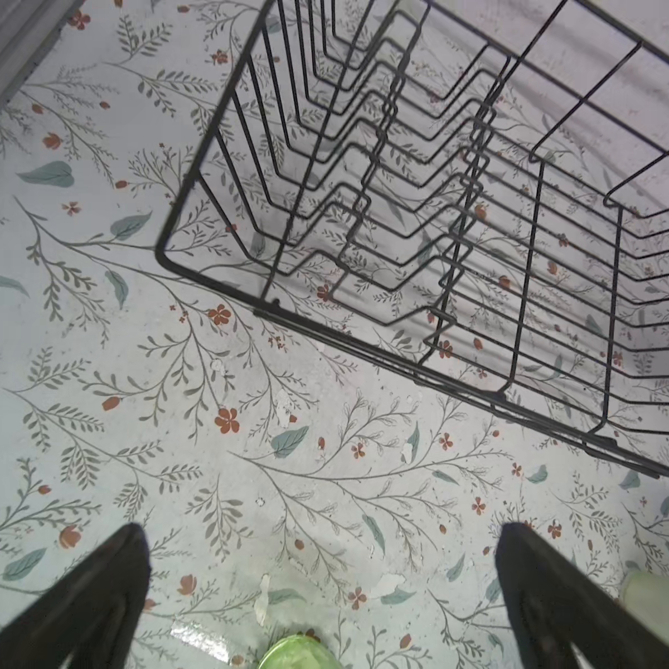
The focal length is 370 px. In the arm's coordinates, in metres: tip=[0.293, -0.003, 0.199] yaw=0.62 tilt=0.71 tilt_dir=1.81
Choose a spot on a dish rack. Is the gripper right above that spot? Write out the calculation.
Dish rack: at (499, 212)
Going straight down, the gripper lands at: (242, 454)
Gap right in the image ≈ 0.265 m
Gap up in the image ≈ 0.227 m
Image right, in the arm's axes = (cos(yaw), sin(yaw)) = (cos(0.62), sin(0.62)) = (0.814, 0.581)
Image up, in the arm's axes = (-sin(yaw), cos(yaw)) = (-0.581, 0.814)
Move = gap right × image right + gap up × image up = 0.265 × (0.814, 0.581) + 0.227 × (-0.581, 0.814) = (0.084, 0.339) m
New position = tip + move = (0.293, -0.003) + (0.084, 0.339) = (0.377, 0.336) m
Distance to move = √(0.084² + 0.339²) = 0.349 m
Lined up (within 0.02 m)? 0.349 ≥ 0.02, so no
